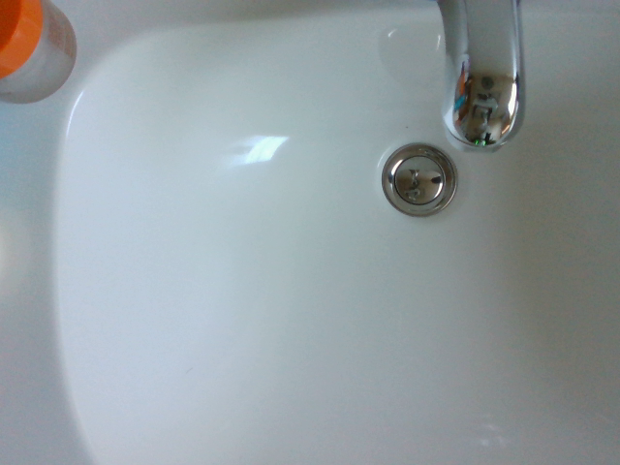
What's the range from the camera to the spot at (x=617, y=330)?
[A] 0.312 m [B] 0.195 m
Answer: A
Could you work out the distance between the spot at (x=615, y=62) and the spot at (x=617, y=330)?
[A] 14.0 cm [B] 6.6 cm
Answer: A
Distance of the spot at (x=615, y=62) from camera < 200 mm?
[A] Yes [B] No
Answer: B
